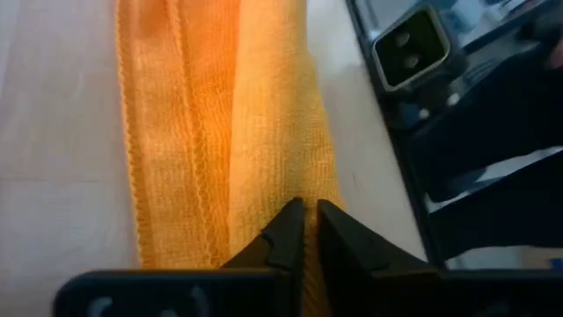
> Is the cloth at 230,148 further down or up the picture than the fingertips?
up
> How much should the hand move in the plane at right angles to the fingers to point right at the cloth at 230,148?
1.2 inches left; 0.9 inches up
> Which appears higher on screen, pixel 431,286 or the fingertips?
the fingertips
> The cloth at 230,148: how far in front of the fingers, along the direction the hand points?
about 0.4 inches
